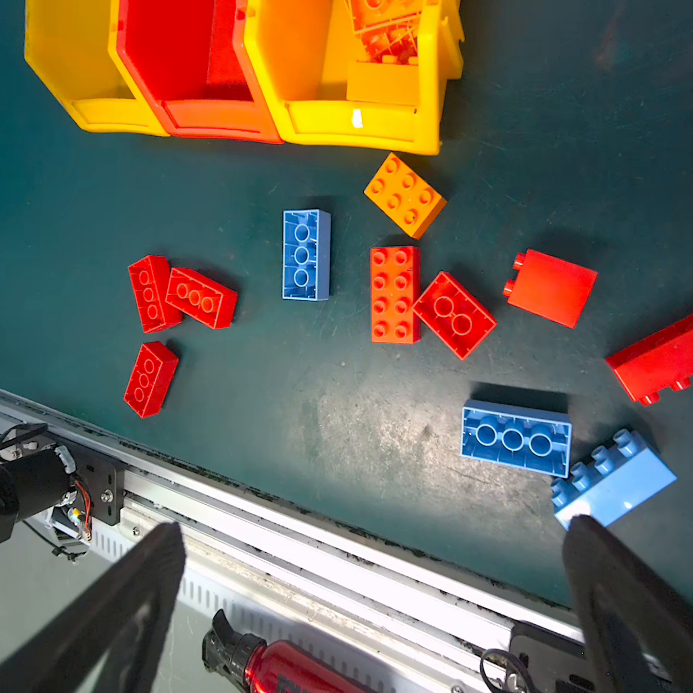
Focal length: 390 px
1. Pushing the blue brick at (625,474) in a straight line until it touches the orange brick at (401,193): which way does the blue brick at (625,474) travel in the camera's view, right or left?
left
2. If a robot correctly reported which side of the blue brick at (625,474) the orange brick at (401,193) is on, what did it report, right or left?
left
